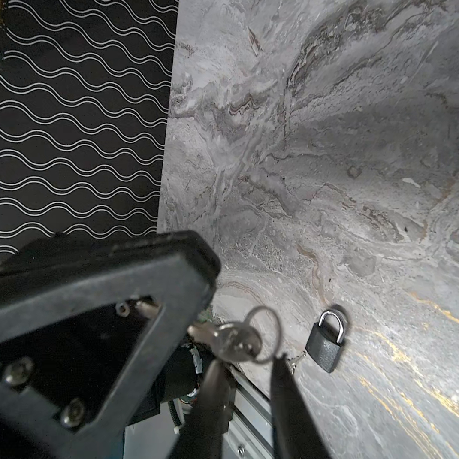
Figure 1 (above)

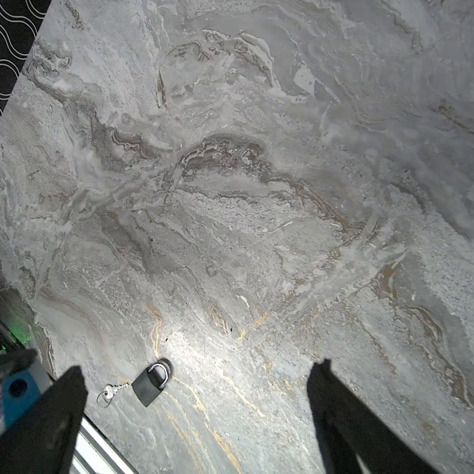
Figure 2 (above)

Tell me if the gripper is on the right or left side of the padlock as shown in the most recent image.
right
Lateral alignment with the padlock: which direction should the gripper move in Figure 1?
right
